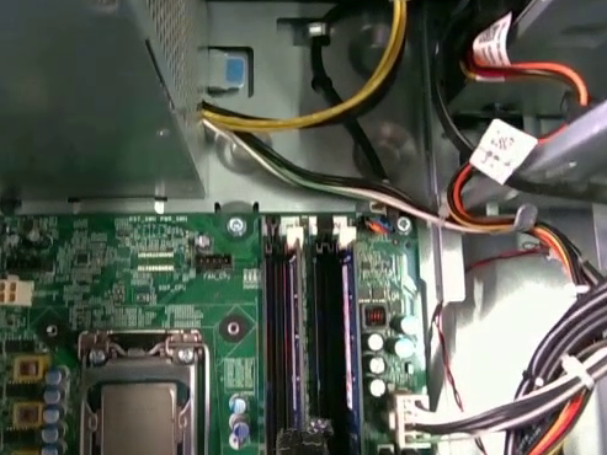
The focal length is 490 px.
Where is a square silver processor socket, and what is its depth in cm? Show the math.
Pixel: (140, 437)
Edges: (101, 426), (176, 426)
Span in pixels = 176 − 101 = 75 px
Real span ≈ 3.0 cm
Depth = focal length × real span / span in pixels = 490 × 3.0 / 75 = 19.6 cm
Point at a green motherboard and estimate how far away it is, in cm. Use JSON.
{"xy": [78, 363], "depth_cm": 20.0}
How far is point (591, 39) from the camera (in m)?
0.17
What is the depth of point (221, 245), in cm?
21.0
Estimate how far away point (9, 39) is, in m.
0.10
